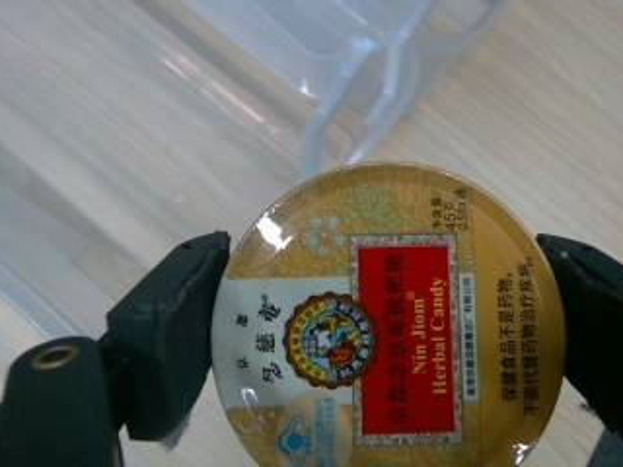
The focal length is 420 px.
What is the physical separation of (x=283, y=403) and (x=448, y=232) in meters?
0.04

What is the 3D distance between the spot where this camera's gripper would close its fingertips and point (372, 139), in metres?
0.19

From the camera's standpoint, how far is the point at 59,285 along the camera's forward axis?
9.68 inches

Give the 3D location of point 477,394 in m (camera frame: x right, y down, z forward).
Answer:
(0.027, 0.026, 0.067)

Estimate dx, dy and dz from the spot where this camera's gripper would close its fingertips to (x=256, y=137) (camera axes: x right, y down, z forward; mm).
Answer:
(-53, -69, 169)

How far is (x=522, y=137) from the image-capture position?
300mm

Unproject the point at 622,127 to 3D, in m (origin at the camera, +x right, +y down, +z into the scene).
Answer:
(0.242, -0.083, 0.310)

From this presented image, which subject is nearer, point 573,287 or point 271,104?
point 573,287

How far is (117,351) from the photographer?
0.214 feet

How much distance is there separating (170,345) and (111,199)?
8.67 inches

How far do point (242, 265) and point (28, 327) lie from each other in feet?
0.73

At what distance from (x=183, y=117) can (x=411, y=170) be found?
9.36 inches

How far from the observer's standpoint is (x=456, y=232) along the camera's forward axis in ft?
0.23

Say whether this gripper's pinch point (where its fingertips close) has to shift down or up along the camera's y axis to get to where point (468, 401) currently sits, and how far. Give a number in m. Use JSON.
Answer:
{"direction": "down", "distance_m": 0.021}

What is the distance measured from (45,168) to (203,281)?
0.23m

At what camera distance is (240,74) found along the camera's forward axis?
29.2 cm

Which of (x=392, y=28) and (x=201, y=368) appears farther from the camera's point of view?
(x=392, y=28)

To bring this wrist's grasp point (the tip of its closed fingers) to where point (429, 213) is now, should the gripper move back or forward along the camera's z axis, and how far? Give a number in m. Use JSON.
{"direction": "back", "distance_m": 0.039}

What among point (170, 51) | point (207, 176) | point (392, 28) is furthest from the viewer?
point (392, 28)

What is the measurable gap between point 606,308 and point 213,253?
0.07 meters

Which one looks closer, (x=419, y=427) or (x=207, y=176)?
(x=419, y=427)

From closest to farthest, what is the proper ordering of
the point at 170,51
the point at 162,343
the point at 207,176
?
the point at 162,343, the point at 207,176, the point at 170,51

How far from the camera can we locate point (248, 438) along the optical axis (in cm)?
6.9

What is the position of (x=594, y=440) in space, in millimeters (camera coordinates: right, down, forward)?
(175, 128, 247)

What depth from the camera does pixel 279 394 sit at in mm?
69

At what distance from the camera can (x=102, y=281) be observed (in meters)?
0.25

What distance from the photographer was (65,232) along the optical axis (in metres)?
0.25
